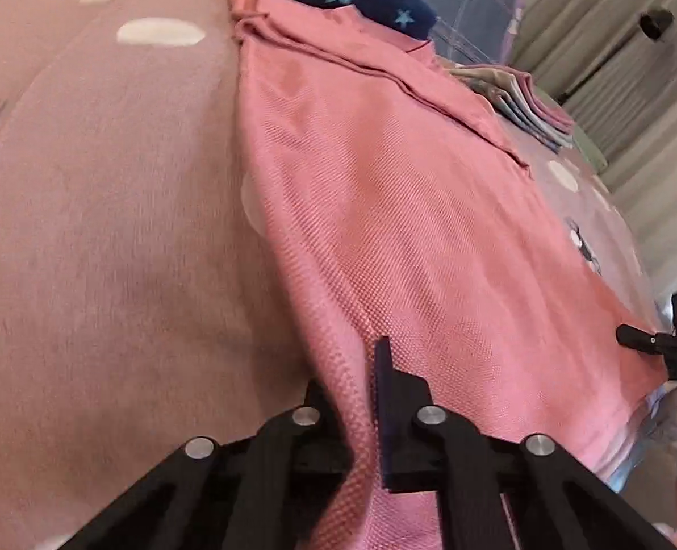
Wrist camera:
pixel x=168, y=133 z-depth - 13.4cm
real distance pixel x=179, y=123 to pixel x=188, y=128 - 0.6cm
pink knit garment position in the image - x=397, y=208
